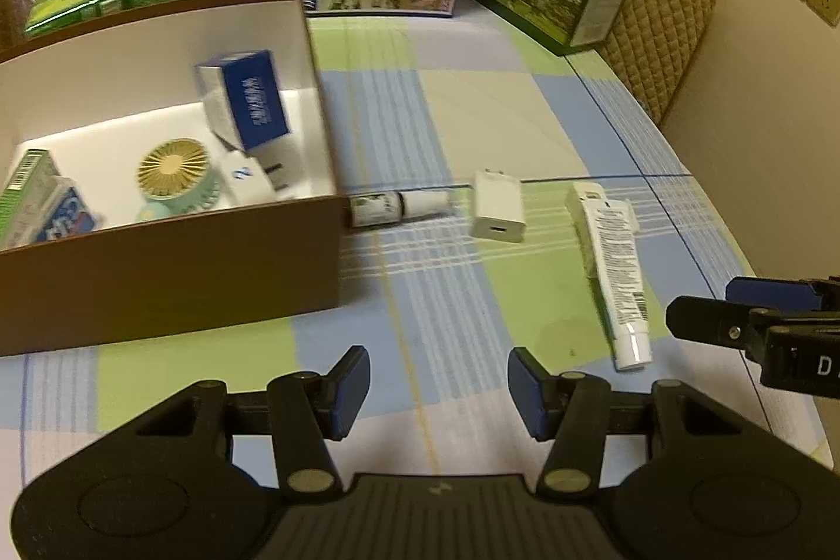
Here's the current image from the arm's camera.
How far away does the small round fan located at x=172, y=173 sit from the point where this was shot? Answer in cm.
28.6 centimeters

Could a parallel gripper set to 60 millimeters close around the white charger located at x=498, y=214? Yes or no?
Yes

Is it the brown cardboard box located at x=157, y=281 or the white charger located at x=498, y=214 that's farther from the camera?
The white charger

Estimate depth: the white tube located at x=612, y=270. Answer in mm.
321 millimeters

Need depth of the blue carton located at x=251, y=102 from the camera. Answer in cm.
26.9 centimeters

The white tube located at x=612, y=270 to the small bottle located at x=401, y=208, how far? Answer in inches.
6.7 inches

